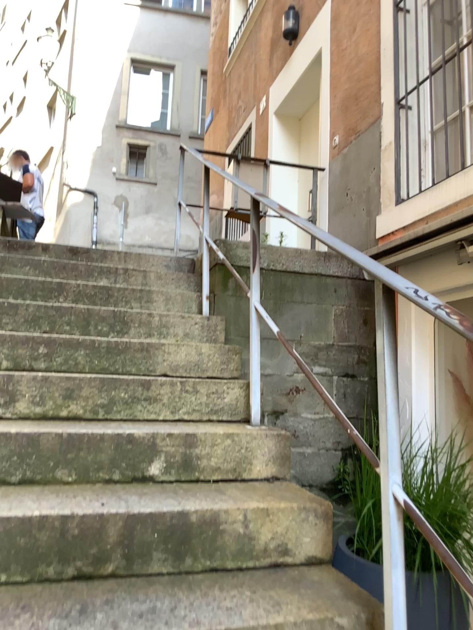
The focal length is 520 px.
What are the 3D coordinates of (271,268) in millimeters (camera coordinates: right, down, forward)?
(212, -284, 3307)

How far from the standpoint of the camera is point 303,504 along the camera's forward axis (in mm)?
1572

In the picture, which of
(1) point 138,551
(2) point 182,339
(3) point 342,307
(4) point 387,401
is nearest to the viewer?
(4) point 387,401

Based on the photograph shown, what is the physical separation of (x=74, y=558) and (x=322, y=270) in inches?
96.4

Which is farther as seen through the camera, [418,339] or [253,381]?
[418,339]

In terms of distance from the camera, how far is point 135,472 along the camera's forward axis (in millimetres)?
1695

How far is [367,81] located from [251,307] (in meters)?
2.58

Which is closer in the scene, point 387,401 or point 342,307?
point 387,401

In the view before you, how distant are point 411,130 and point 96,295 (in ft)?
7.27

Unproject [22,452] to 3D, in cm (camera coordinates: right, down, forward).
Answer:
(-66, 43, 161)

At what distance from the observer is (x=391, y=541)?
1063 millimetres

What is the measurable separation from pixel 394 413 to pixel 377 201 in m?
2.67

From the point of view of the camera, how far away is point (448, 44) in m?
3.04

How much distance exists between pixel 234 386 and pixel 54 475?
2.73 feet

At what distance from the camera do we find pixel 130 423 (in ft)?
5.92

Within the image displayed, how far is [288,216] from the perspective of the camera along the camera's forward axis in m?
1.70

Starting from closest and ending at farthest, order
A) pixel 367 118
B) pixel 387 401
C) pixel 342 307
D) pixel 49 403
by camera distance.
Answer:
pixel 387 401, pixel 49 403, pixel 342 307, pixel 367 118

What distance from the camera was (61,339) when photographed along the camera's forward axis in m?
2.31

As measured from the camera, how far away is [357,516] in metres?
2.06

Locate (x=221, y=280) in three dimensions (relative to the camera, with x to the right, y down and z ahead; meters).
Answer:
(-0.10, -0.21, 3.38)

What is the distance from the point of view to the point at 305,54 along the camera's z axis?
489cm

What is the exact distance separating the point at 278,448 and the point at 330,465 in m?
1.42
